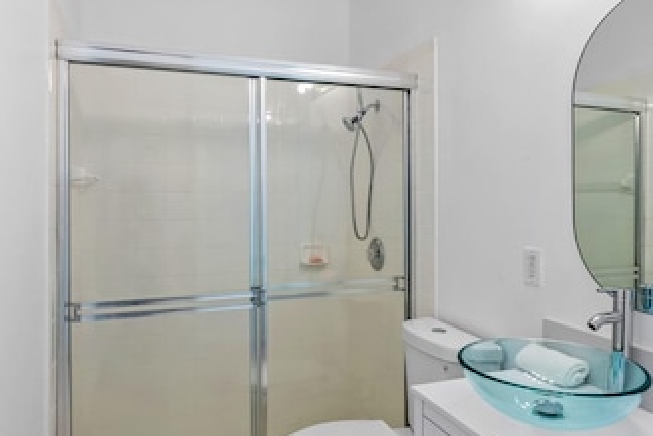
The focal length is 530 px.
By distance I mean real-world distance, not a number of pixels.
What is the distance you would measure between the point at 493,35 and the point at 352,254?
1072 millimetres

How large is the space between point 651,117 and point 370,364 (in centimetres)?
154

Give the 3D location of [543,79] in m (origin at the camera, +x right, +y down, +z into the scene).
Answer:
(0.63, -0.41, 1.52)

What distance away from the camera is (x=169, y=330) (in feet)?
6.80

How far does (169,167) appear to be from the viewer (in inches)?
80.5

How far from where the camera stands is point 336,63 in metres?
2.96

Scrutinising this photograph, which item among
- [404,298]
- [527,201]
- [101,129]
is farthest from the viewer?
[404,298]

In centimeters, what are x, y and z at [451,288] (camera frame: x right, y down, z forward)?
(47, 26, 200)

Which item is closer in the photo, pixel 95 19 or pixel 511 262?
pixel 511 262

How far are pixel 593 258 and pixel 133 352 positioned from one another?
1.61 m

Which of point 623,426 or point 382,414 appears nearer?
point 623,426

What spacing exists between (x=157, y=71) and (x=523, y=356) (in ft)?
5.22

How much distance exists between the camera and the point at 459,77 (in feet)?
6.28

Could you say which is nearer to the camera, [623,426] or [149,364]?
[623,426]

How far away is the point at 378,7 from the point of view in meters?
2.54

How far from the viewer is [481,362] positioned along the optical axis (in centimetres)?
139

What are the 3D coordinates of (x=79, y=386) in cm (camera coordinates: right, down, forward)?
(-88, 60, 194)

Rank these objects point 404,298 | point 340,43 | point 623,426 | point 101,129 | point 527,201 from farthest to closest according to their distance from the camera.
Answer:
1. point 340,43
2. point 404,298
3. point 101,129
4. point 527,201
5. point 623,426

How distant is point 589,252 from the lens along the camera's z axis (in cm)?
138

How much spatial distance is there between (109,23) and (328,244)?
1.48 metres

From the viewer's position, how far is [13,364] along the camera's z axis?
51.9 inches

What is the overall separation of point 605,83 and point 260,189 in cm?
130

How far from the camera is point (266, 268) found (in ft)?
7.17
